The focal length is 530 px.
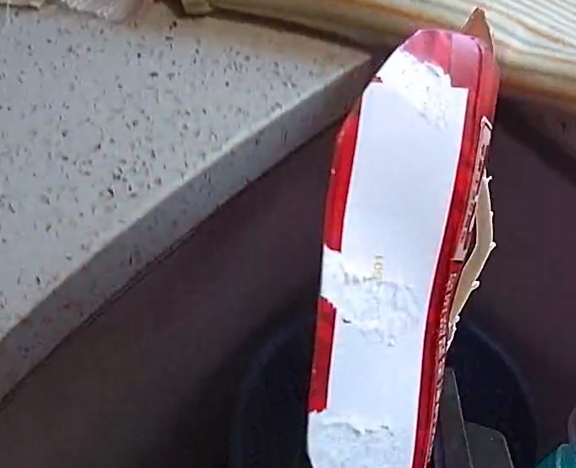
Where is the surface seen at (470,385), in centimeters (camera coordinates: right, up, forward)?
(15.6, -13.3, 42.7)

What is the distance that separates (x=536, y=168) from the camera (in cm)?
29.8

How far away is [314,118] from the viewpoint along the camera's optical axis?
224 millimetres

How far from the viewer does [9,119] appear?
0.20 meters

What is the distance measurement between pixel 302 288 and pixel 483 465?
1.234 feet

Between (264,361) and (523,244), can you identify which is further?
(264,361)

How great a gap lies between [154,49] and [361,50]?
0.09m

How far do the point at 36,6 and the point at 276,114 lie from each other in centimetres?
14.9

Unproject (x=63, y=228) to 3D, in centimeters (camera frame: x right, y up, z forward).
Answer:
(-8.0, 0.2, 17.5)

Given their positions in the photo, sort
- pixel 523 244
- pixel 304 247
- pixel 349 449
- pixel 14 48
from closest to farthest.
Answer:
pixel 349 449 → pixel 14 48 → pixel 523 244 → pixel 304 247

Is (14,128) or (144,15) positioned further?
(144,15)

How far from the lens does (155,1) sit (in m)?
0.23

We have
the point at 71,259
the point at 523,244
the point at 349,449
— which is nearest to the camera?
the point at 349,449

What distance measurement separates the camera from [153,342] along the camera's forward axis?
0.30m

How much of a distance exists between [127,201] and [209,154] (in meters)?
0.03

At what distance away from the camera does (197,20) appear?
22.6cm

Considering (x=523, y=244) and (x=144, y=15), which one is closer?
(x=144, y=15)

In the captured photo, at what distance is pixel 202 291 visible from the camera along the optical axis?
1.020 feet

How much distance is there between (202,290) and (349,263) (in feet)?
0.82

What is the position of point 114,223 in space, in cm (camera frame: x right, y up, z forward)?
(-6.0, 0.4, 17.5)

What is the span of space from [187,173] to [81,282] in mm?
54

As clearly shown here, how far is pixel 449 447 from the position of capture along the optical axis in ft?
0.28

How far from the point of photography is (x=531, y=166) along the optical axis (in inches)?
11.76
